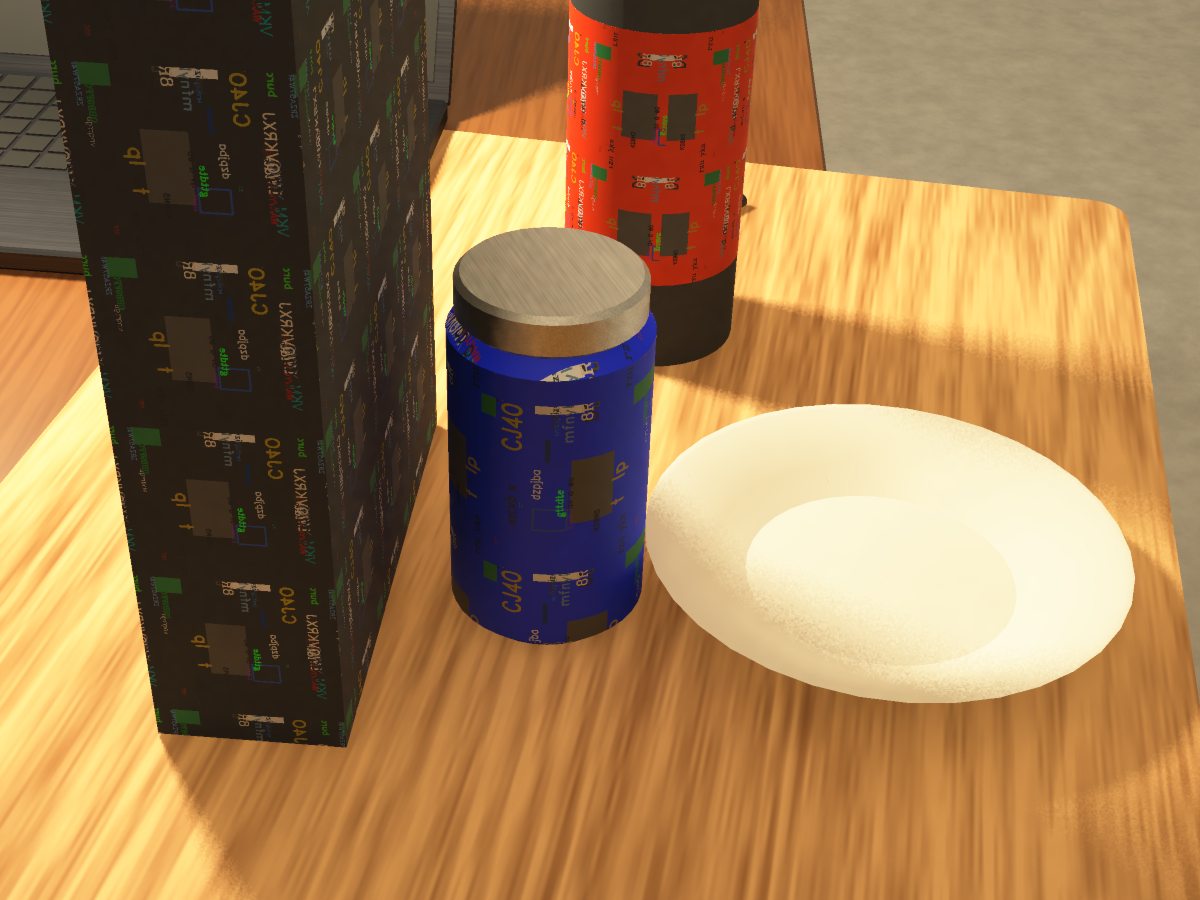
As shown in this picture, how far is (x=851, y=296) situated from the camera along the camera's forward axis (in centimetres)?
79.4

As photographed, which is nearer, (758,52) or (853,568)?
(853,568)

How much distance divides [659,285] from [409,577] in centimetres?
18.0

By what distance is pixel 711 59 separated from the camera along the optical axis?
662 millimetres

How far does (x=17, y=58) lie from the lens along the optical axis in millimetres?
952

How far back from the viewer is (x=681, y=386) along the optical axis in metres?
0.725

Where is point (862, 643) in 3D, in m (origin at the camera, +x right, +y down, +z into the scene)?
(0.090, 0.067, 0.585)

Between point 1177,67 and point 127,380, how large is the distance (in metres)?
3.440

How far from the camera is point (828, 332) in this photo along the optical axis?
76.6 centimetres

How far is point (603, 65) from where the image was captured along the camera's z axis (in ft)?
2.191

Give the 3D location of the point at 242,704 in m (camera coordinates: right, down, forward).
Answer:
(-0.112, 0.080, 0.533)

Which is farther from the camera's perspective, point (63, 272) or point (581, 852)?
point (63, 272)

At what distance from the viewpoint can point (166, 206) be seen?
0.435m

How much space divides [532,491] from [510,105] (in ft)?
1.554

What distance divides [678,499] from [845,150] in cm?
262.3

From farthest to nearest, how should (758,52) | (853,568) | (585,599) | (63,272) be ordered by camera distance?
(758,52) > (63,272) > (853,568) > (585,599)

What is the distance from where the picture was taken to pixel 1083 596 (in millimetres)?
592
